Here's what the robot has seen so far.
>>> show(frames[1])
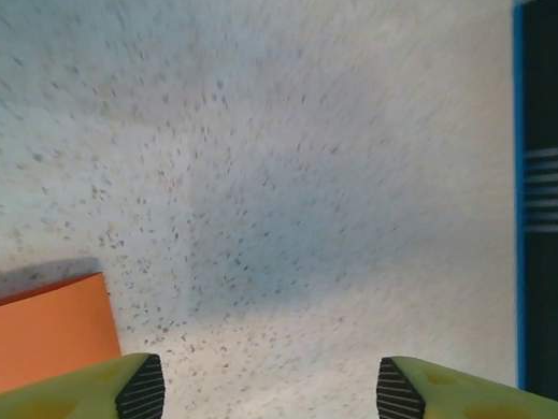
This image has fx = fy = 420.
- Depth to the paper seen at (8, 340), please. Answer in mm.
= 166
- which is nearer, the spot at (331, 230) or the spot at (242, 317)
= spot at (242, 317)
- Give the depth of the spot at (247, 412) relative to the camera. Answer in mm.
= 255
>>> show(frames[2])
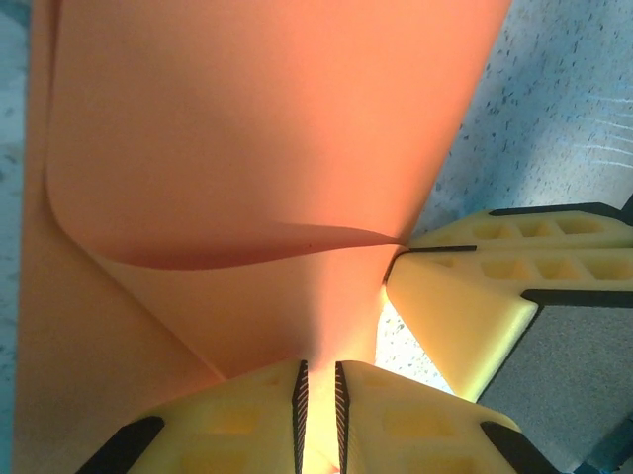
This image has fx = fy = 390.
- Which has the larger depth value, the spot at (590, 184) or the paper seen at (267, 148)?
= spot at (590, 184)
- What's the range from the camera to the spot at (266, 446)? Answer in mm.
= 56
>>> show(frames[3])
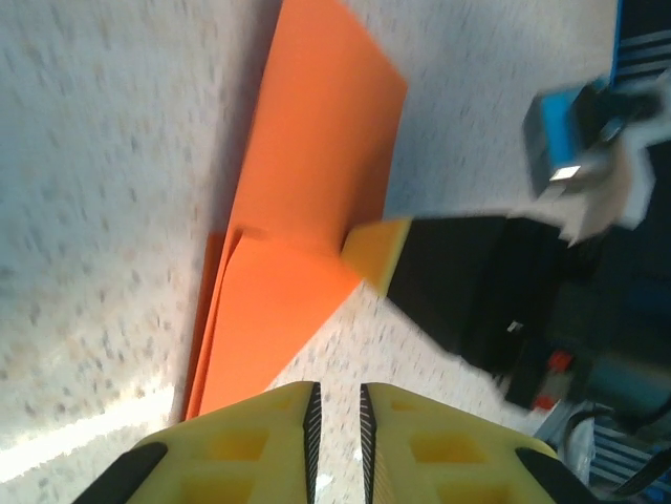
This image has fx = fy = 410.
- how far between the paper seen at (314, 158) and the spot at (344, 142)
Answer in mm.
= 20
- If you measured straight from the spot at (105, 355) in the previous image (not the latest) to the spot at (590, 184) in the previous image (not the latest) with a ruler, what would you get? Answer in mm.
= 338
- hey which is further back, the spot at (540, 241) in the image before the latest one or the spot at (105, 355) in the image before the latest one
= spot at (540, 241) in the image before the latest one
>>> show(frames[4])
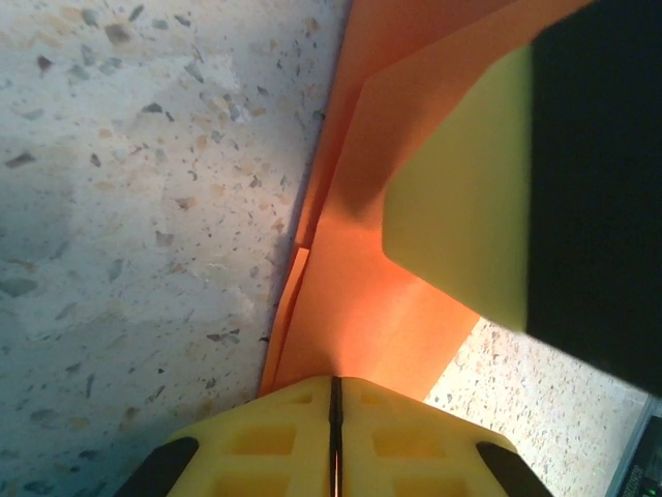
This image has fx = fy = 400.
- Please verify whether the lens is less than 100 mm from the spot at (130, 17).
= yep
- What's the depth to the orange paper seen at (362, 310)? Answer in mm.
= 95
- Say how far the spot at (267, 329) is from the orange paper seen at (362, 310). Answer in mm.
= 23
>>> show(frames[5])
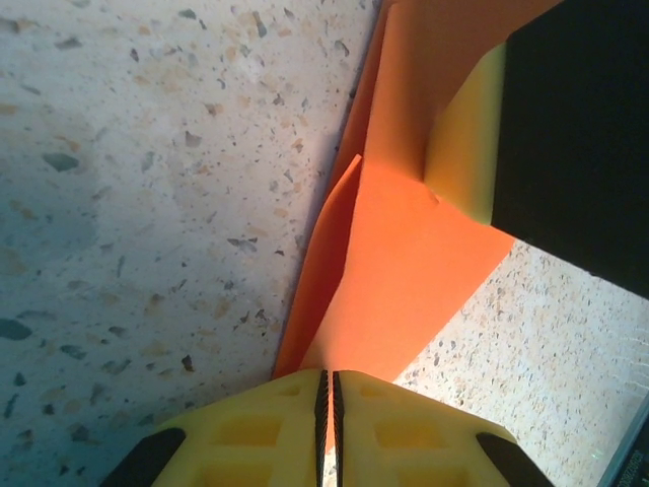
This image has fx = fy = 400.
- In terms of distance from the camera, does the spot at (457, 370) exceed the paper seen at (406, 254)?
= yep
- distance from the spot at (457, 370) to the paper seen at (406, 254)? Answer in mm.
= 56
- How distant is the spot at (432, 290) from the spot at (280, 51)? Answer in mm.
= 82
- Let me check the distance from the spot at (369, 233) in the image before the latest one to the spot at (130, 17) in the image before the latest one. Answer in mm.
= 61
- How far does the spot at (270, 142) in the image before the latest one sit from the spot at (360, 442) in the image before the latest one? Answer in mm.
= 58
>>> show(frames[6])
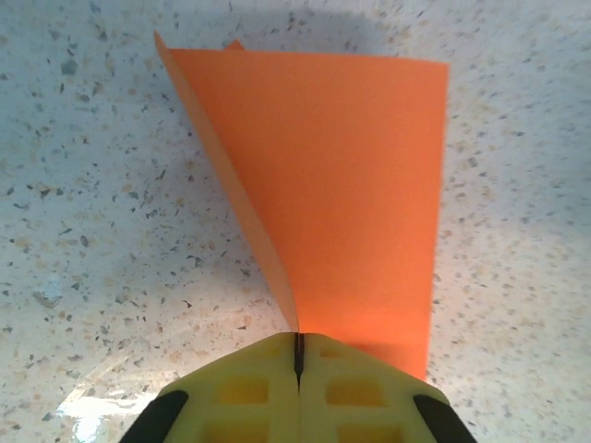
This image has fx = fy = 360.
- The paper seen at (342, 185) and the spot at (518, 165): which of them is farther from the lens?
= spot at (518, 165)
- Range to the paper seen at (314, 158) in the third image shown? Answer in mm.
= 179
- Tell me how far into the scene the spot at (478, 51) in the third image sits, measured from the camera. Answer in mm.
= 272
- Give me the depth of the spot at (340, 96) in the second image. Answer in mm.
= 76
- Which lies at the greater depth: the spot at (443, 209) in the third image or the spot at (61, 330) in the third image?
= spot at (443, 209) in the third image
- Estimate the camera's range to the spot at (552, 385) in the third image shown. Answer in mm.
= 127
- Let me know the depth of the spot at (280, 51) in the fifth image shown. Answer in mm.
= 82
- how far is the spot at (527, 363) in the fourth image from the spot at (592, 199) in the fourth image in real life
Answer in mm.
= 156
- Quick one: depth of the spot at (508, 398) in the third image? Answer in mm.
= 128
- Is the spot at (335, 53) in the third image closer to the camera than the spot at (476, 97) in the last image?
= nope
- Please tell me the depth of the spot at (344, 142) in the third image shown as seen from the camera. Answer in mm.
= 191
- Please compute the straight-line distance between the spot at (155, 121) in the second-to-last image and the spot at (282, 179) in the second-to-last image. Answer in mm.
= 28
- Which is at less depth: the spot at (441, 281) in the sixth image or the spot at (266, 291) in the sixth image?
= spot at (266, 291) in the sixth image
